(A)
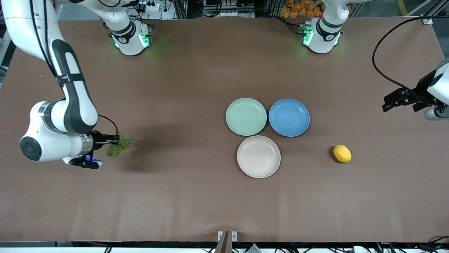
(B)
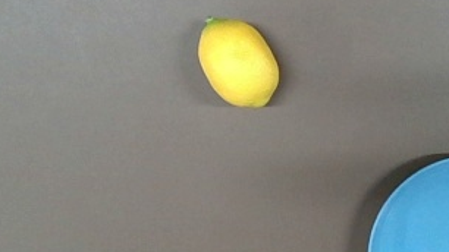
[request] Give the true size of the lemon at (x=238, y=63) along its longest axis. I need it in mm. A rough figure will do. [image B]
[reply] 89 mm.
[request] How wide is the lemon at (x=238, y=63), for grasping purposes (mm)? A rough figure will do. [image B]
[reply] 62 mm.
